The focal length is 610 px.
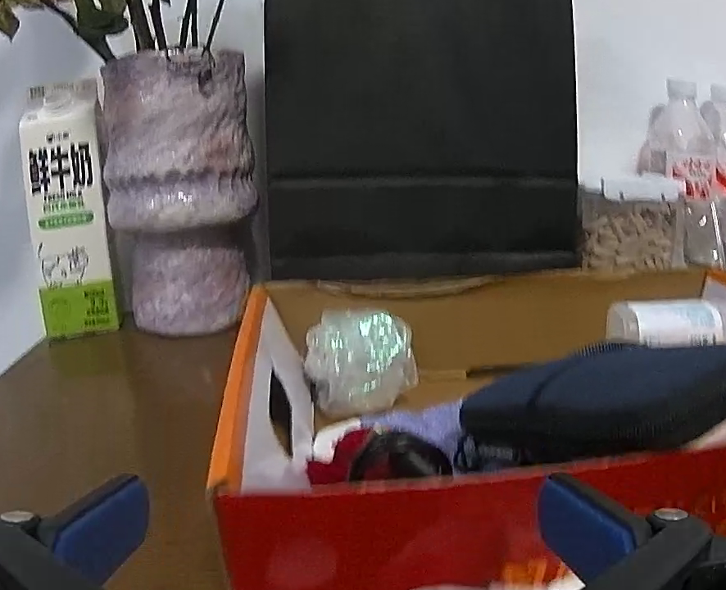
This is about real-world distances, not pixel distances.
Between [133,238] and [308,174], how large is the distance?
0.179m

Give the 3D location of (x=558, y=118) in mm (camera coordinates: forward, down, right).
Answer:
(473, -147, 161)

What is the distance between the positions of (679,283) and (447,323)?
7.14 inches

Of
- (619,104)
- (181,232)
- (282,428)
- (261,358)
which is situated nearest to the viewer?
(282,428)

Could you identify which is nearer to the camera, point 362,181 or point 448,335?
point 448,335

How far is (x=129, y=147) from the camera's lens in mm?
463

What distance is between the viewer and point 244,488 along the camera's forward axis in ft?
0.594

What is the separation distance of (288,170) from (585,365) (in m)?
0.321

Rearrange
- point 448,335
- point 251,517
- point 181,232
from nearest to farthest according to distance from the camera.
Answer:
point 251,517 → point 448,335 → point 181,232

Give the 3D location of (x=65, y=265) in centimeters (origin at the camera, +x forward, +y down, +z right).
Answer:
(50.9, -2.9, -27.0)

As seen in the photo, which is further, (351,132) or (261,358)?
(351,132)

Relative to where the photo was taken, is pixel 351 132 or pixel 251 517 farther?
pixel 351 132

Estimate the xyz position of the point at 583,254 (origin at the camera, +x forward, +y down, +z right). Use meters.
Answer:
(0.519, -0.037, 0.195)

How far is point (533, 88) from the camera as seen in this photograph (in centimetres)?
46.9

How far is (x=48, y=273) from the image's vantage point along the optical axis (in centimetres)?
50.7

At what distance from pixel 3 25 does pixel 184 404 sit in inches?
12.96

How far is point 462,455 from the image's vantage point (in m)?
0.293

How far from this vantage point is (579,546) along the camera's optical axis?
113 millimetres

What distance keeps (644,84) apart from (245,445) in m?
0.581

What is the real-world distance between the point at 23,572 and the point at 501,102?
477 mm

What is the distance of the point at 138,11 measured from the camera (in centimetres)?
42.6

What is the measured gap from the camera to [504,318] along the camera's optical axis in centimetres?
40.5

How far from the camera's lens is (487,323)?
405 millimetres
